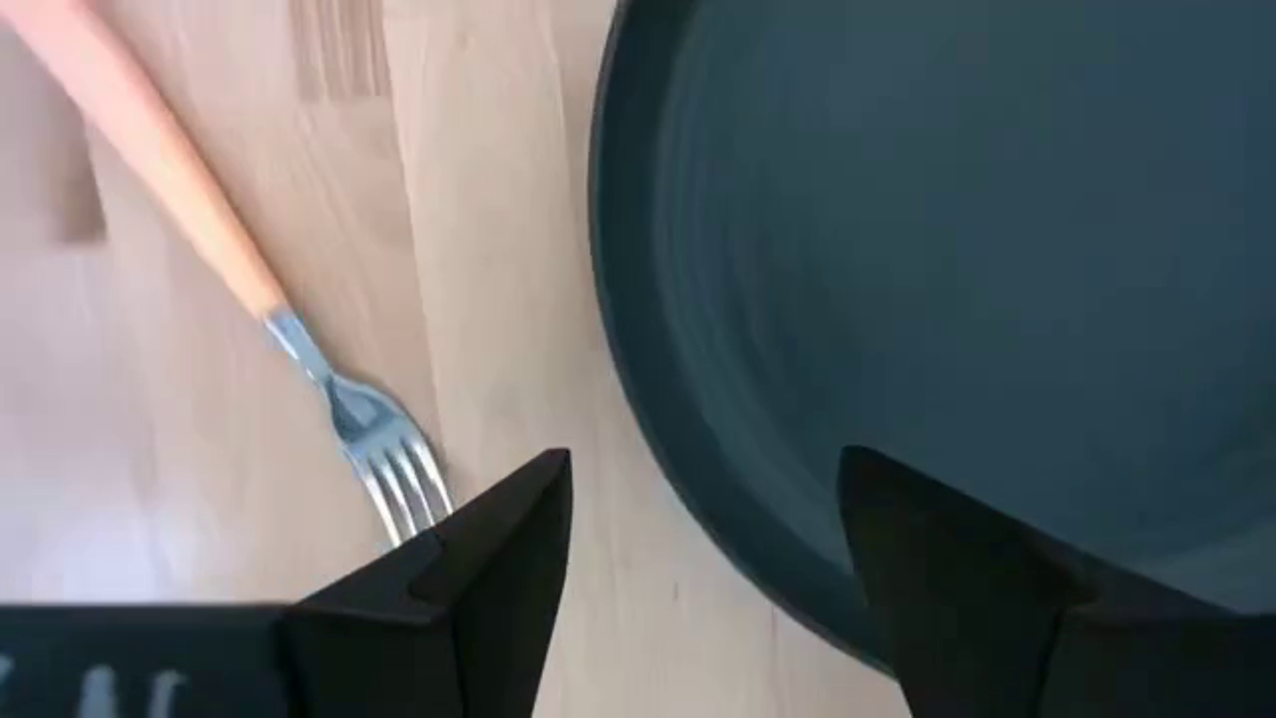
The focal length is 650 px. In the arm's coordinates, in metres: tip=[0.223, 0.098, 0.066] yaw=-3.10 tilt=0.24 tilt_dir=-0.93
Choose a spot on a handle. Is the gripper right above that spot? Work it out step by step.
Handle: at (82, 50)
Where the gripper would land: (711, 401)
Offset right in the image ≈ -0.169 m
Offset up in the image ≈ 0.089 m
Image right, in the arm's axes = (cos(yaw), sin(yaw)) = (cos(-3.10), sin(-3.10)) = (-0.999, -0.042)
Image up, in the arm's axes = (-sin(yaw), cos(yaw)) = (0.042, -0.999)
Move = offset right * image right + offset up * image up = -0.169 * (-0.999, -0.042) + 0.089 * (0.042, -0.999) = (0.173, -0.082) m
Goal = tip + move = (0.223, 0.098) + (0.173, -0.082) = (0.396, 0.016) m
Distance to move = sqrt(0.173^2 + (-0.082)^2) = 0.191 m
Lined up (within 0.02 m)? 0.191 >= 0.02, so no
